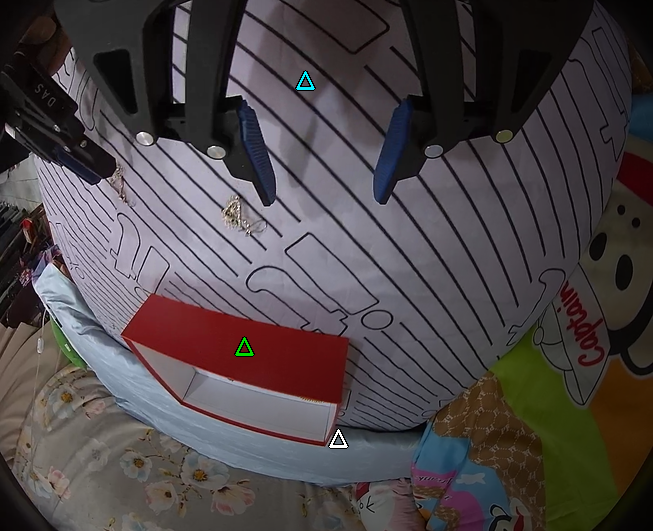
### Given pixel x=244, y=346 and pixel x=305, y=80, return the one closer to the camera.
pixel x=305, y=80

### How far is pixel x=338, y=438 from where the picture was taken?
approximately 34.0 centimeters

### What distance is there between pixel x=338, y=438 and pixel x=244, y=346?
approximately 27.1 centimeters

